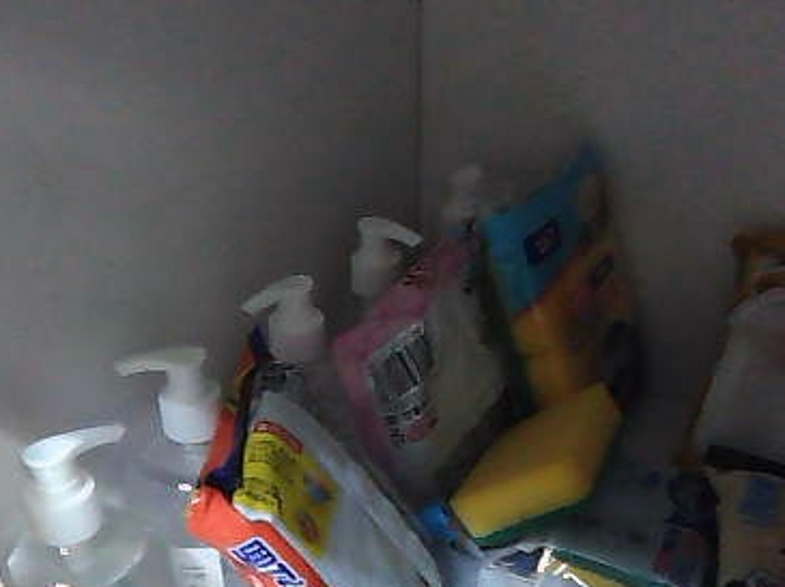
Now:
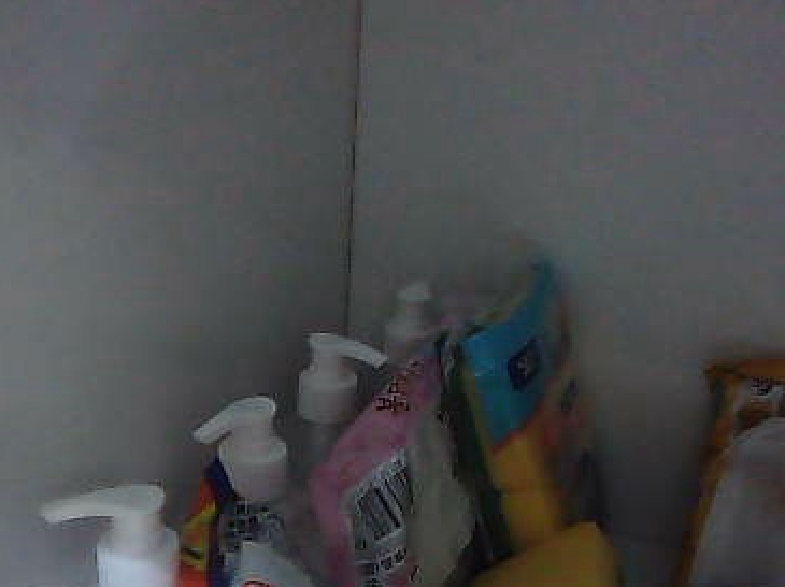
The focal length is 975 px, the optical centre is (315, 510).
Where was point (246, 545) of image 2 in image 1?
[266, 394]
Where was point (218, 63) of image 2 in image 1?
out of view
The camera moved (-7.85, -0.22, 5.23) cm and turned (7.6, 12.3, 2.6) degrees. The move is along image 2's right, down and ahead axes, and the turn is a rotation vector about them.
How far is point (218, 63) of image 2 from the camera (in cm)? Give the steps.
Match in image 1: out of view, so can't triangulate
Estimated depth ≈ 40.3 cm
